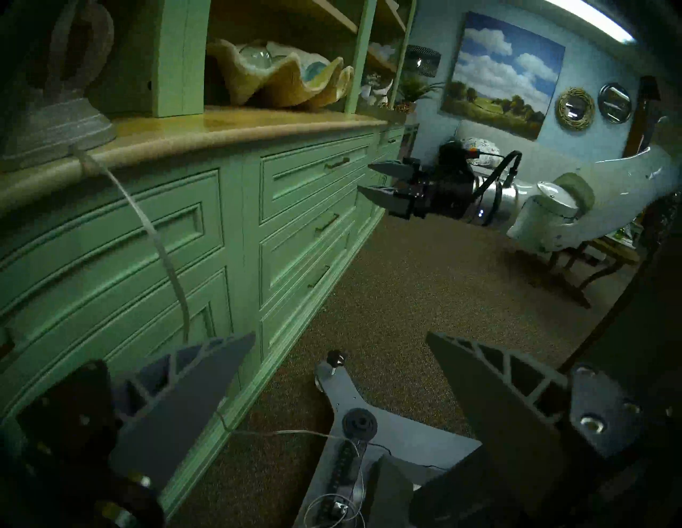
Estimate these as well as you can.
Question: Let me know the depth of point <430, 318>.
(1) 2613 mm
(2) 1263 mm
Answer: 2

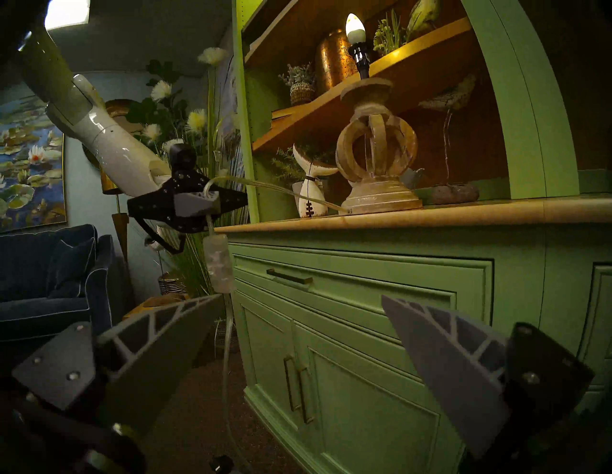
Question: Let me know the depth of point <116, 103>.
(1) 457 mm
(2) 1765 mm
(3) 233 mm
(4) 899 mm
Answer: 2

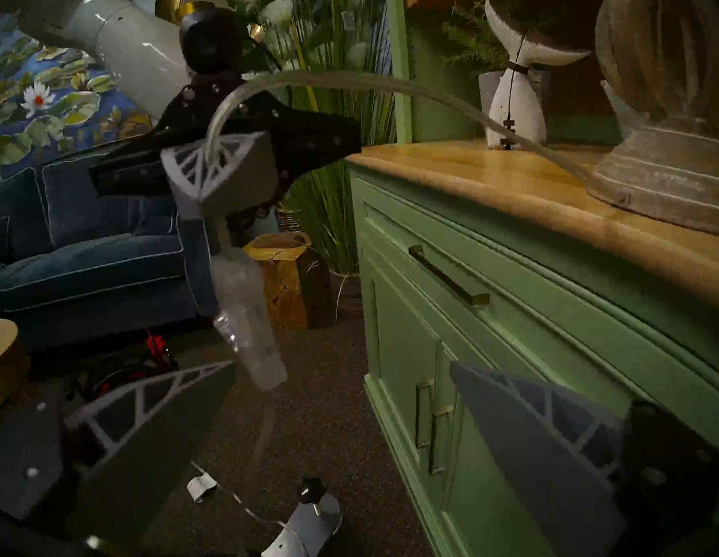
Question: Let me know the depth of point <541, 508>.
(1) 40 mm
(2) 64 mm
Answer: 2

